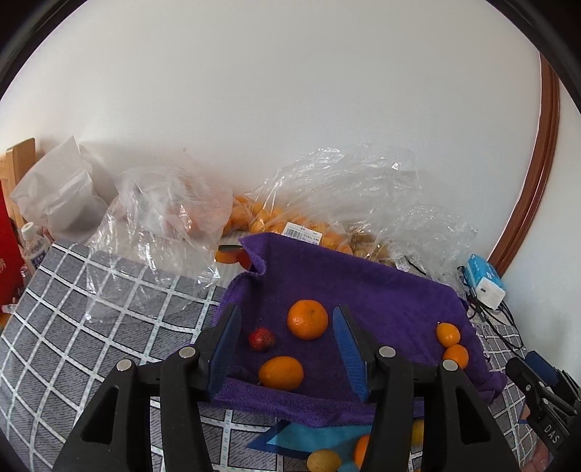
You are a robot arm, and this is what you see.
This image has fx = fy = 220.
> Give me the direct distance from the red strawberry seen at (261,338) to the purple towel seen at (381,291).
19.9 cm.
> is the purple towel seen at (381,291) closer than 20 cm to the camera
Return a boolean.
False
> How far does point (269,393) sit from point (224,414)?
5.0 cm.
> Point (97,208) is further than the red strawberry seen at (261,338) by how much?
14.6 cm.
> Which has the larger distance to the camera, point (224,414) or point (432,249)?
Point (432,249).
> Does point (212,288) appear closer to the camera than point (269,393) in this picture? Return a boolean.
False
> What's the depth to point (123,263)?
20.9 cm.
